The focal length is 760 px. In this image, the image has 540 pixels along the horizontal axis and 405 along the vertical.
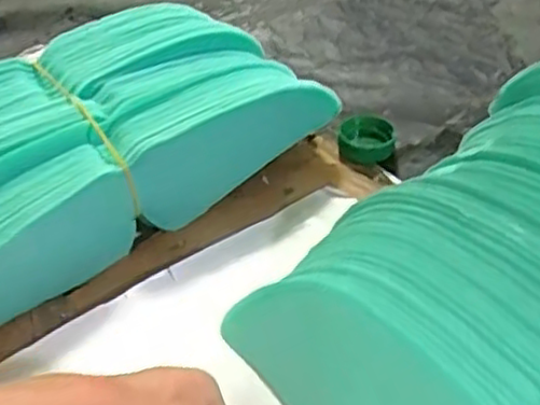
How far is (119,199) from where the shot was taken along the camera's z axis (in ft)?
1.163

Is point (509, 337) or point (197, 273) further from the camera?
point (197, 273)

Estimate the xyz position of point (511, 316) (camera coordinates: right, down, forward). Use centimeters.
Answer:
(9.4, 4.4, 30.4)

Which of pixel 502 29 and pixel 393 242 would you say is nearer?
pixel 393 242

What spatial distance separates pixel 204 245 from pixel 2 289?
0.099 metres

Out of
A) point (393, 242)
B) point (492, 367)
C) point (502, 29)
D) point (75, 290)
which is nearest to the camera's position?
point (492, 367)

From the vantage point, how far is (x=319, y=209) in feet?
1.327

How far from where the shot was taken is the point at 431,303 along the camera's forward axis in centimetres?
31.5

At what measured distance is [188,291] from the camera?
0.365 metres

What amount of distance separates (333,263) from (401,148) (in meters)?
0.119

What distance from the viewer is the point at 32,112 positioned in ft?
1.202

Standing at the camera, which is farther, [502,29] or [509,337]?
[502,29]

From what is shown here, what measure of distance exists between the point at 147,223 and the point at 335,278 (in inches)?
4.08

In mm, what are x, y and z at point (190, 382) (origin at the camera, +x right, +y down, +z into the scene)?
(-27, 60, 256)

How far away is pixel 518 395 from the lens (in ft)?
0.950

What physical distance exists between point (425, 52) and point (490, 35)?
0.149 feet

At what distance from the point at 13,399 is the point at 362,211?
0.193 metres

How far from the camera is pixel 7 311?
35.1cm

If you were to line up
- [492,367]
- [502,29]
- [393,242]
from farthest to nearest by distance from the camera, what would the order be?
1. [502,29]
2. [393,242]
3. [492,367]

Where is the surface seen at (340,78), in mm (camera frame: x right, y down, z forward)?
(44, -79, 483)

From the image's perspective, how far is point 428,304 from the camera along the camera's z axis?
0.315 metres

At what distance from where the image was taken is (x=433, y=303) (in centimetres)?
31.5

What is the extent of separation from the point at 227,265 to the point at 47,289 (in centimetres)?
8.7
